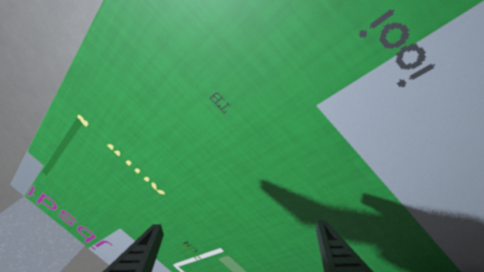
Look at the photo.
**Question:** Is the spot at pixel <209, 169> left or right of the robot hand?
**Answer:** left

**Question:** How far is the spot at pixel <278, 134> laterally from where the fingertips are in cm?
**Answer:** right: 1.8

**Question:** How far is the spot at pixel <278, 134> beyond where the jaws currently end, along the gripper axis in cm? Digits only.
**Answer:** 3.4

